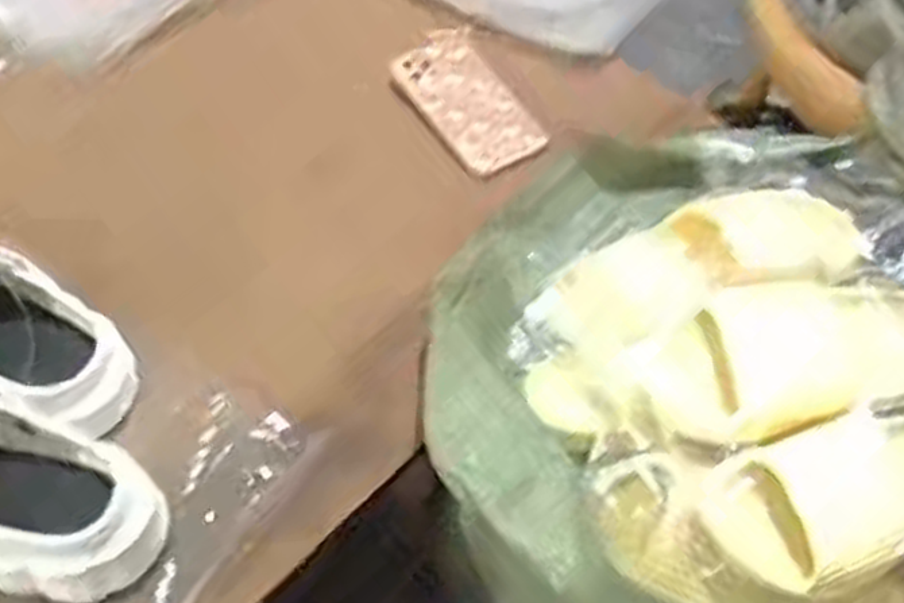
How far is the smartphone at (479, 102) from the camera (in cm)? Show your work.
Opposite edges: (420, 44), (515, 165)
Real size across the line of sight ≈ 14.2 cm
Size in pixels = √((515 - 420)² + (165 - 44)²) = 154 px
Focal length ≈ 1030 px
Depth = focal length · real size / size in pixels = 1030 · 14.2 / 154 = 95.0 cm
